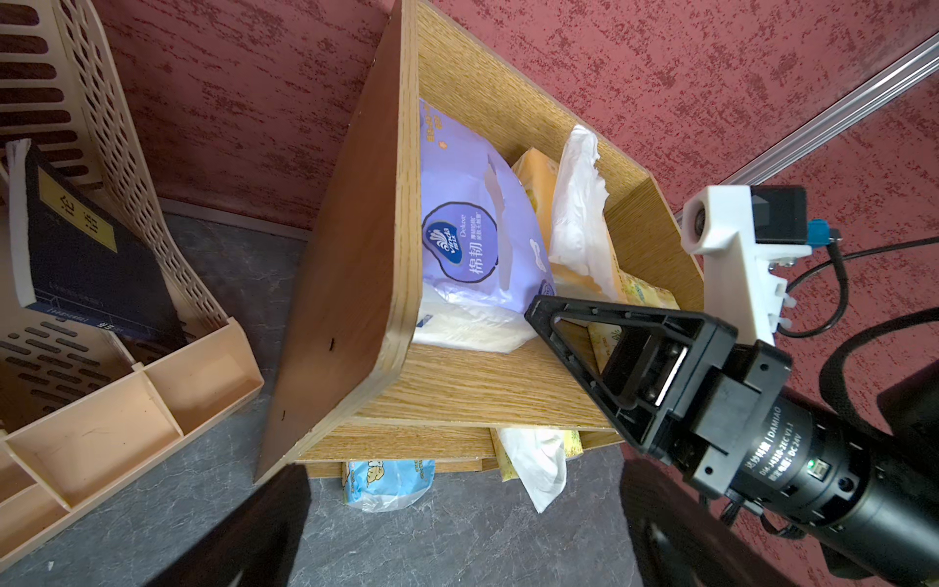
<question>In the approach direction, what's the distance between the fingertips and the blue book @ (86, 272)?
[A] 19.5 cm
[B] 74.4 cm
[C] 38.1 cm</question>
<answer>A</answer>
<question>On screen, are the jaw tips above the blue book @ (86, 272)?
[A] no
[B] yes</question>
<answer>A</answer>
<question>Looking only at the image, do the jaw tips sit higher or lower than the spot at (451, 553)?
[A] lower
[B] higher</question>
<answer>B</answer>
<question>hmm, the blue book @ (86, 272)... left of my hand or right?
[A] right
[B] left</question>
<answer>B</answer>
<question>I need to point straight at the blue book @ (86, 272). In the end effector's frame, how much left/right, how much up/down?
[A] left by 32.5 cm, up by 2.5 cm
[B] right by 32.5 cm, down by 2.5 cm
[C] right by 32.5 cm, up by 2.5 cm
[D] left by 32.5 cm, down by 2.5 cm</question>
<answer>D</answer>
